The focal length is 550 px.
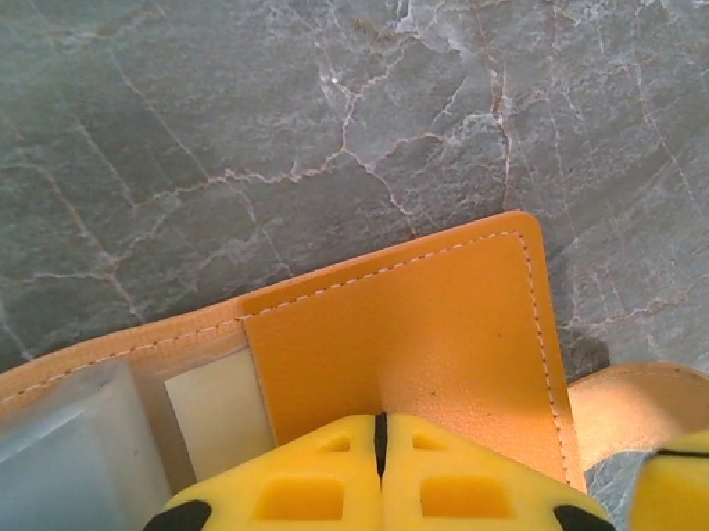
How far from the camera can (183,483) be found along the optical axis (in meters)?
0.084

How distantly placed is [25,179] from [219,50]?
1.26 inches

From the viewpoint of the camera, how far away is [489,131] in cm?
10.1

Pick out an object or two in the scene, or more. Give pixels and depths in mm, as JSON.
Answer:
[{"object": "card holder", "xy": [408, 325], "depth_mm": 96}, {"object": "pale cream-white credit card", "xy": [218, 411], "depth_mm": 85}, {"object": "table", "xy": [282, 75], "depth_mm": 84}]

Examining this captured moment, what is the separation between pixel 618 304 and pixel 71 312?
0.356 feet

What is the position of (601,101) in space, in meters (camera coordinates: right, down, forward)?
(0.052, -0.034, 0.111)

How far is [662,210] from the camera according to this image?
12.3cm

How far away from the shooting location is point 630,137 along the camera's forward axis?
0.116 metres

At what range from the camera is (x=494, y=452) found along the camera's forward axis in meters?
0.076

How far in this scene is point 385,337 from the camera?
0.094 meters

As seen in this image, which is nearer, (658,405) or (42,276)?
(42,276)

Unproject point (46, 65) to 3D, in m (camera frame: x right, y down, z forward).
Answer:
(-0.041, -0.026, 0.072)

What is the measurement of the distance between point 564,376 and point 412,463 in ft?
0.165

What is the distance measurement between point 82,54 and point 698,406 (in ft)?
0.445

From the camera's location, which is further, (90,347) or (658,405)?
(658,405)

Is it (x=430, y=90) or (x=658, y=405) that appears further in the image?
(x=658, y=405)

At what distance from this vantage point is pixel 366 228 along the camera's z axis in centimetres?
9.4

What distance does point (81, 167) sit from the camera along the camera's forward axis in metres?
0.075
